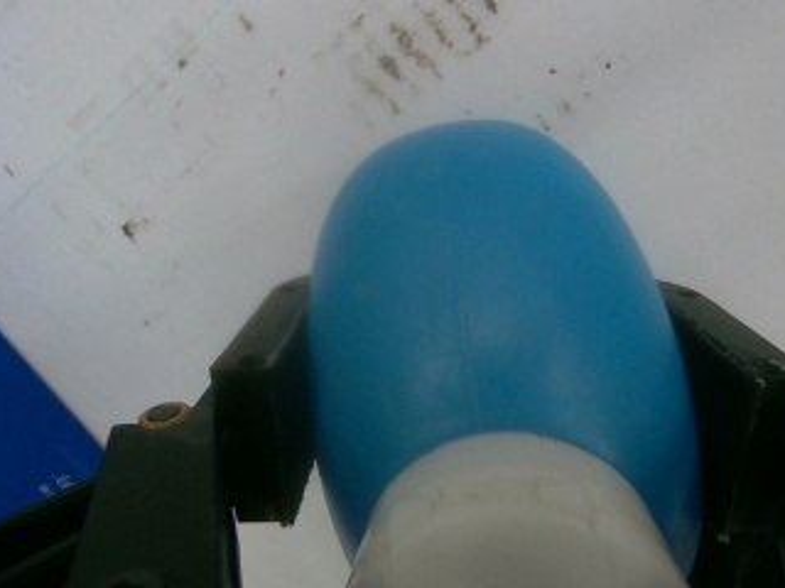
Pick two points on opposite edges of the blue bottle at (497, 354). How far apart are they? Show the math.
Physical span ≈ 5.6 cm
Edges: (312, 354), (678, 354)
Span in pixels = 678 - 312 = 366 px
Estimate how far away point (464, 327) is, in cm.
7.2
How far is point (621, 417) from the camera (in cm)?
7.1
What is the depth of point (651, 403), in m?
0.075
